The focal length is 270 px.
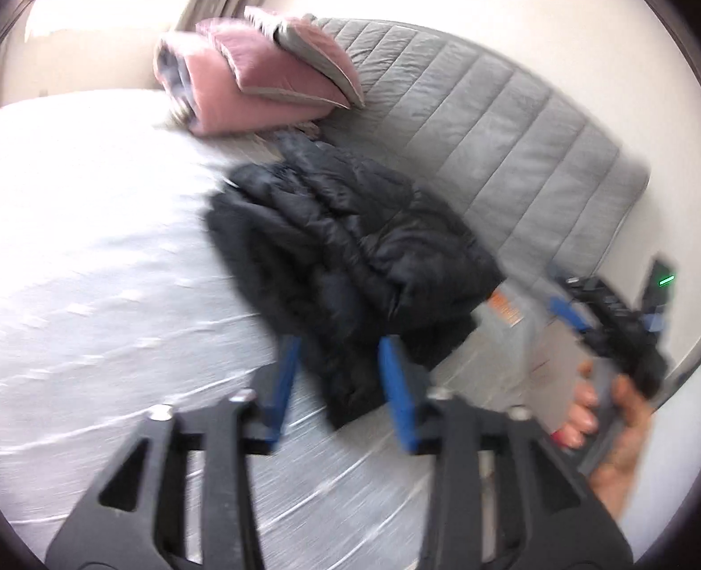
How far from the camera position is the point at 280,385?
0.087m

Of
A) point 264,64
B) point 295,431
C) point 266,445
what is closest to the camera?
point 266,445

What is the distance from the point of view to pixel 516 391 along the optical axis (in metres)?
0.352

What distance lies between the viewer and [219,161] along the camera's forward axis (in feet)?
1.705

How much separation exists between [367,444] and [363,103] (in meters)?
0.923

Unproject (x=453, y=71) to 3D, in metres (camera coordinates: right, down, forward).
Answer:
(0.330, -0.668, 0.632)

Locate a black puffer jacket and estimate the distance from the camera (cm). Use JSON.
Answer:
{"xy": [351, 257], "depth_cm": 23.8}

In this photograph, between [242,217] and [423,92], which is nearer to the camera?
[242,217]

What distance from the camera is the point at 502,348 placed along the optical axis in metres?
0.426

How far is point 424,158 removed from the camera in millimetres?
751

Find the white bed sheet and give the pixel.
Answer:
(92,261)

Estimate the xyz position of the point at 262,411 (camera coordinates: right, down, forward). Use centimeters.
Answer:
(-2.7, 3.9, 7.5)

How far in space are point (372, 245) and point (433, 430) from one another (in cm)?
19.0

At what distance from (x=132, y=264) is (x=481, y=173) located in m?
0.791

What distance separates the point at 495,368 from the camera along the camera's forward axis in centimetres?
37.8

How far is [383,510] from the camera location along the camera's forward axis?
177 mm

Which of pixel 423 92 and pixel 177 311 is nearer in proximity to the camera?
pixel 177 311

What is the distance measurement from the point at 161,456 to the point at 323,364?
18.3 cm

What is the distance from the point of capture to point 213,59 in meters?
0.500
